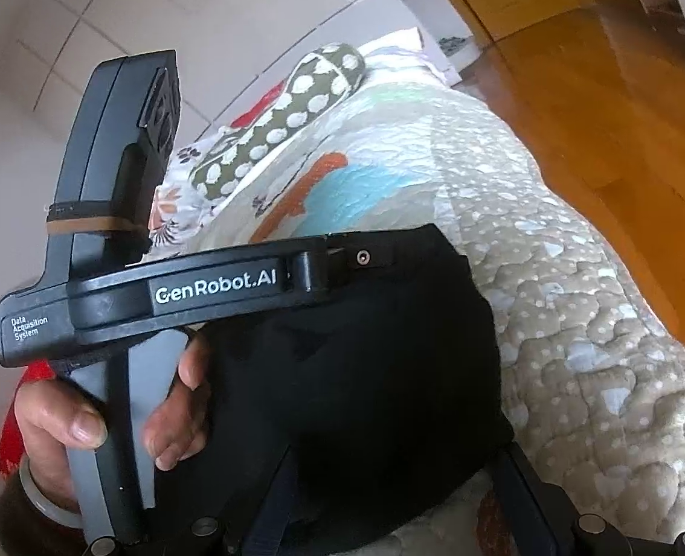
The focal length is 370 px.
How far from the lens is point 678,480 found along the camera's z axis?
5.9cm

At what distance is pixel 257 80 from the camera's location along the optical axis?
6.345 ft

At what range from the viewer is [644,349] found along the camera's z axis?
105 mm

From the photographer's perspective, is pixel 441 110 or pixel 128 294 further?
pixel 441 110

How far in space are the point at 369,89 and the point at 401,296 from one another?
18.80 inches

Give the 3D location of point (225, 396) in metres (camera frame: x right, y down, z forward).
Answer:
(-0.056, 0.053, 0.162)

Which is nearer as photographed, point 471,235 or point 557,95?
point 471,235

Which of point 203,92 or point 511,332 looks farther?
point 203,92

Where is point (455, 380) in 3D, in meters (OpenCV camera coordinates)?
(0.036, 0.032, 0.112)

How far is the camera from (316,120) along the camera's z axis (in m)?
0.594

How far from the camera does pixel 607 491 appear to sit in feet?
0.230

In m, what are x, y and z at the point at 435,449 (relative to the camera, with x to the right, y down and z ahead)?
(0.028, 0.052, 0.103)

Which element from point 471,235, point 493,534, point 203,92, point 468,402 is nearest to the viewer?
point 493,534

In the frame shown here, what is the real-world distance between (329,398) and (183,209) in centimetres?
82.2

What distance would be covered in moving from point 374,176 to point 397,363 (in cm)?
18.2

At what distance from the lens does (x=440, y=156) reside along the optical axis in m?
0.279

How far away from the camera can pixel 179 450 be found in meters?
0.137

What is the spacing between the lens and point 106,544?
0.055 metres

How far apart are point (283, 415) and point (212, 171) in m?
0.689

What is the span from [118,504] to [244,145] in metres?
0.671

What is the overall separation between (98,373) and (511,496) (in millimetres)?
154

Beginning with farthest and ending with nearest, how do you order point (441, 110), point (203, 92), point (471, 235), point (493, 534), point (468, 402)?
1. point (203, 92)
2. point (441, 110)
3. point (471, 235)
4. point (468, 402)
5. point (493, 534)

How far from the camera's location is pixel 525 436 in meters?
0.103
